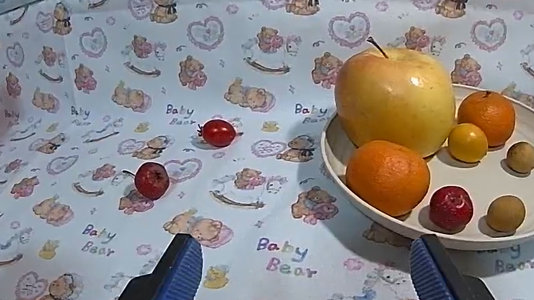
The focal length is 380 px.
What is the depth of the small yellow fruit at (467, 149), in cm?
27.8
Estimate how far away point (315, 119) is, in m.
0.35
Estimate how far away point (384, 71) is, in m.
0.25
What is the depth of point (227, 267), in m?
0.21
